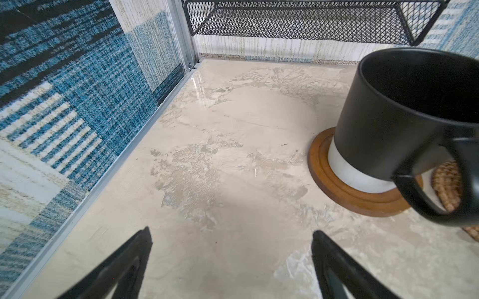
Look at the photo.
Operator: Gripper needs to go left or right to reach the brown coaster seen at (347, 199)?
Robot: right
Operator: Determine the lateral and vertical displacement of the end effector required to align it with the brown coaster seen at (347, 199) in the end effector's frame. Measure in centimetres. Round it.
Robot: right 12 / down 4
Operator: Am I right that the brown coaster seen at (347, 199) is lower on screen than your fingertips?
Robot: no
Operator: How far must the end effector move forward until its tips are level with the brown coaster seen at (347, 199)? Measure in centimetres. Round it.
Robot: 6
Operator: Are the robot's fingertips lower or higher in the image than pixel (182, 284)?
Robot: higher
